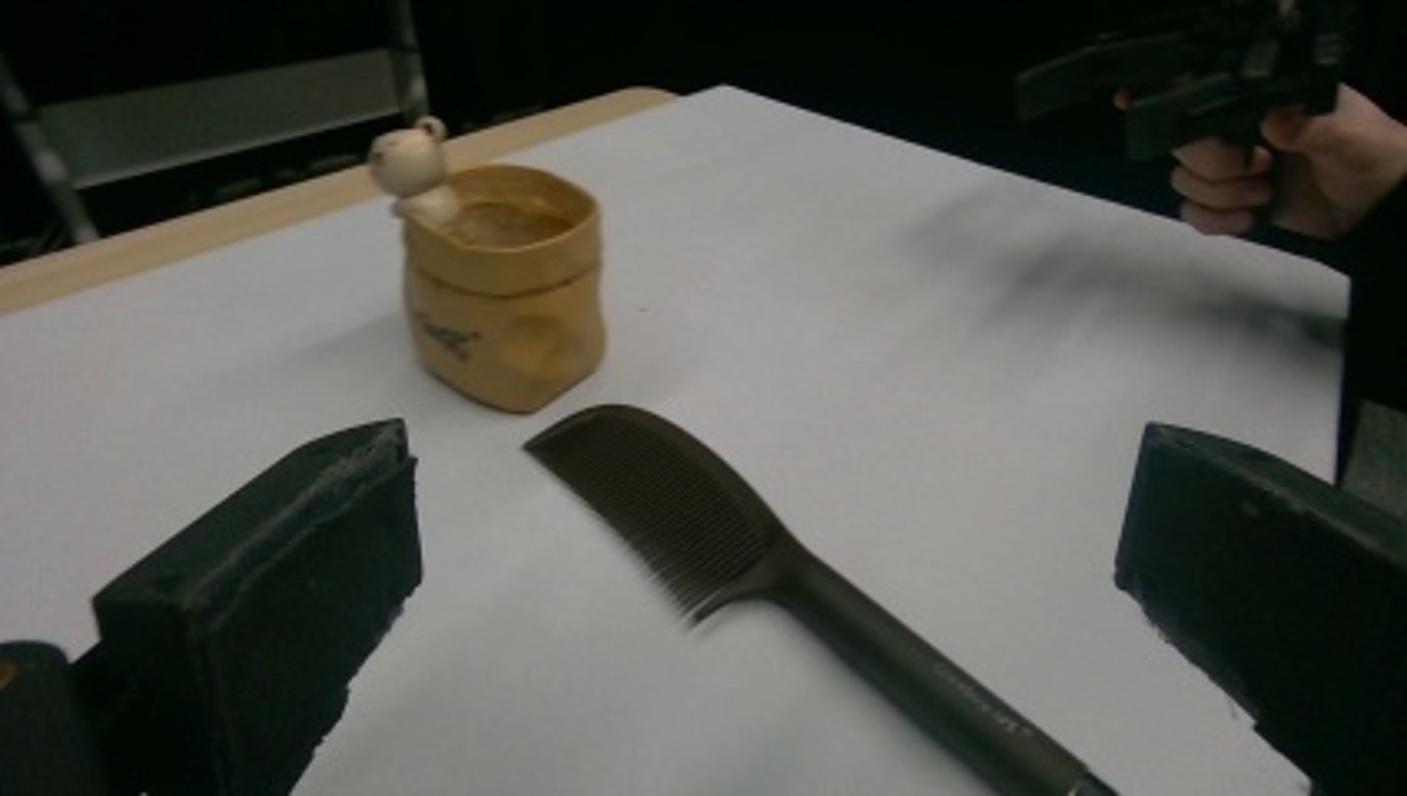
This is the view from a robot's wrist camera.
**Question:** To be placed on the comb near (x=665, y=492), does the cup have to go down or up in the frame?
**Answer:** Down.

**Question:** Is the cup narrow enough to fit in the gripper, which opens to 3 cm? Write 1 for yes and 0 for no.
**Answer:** 0

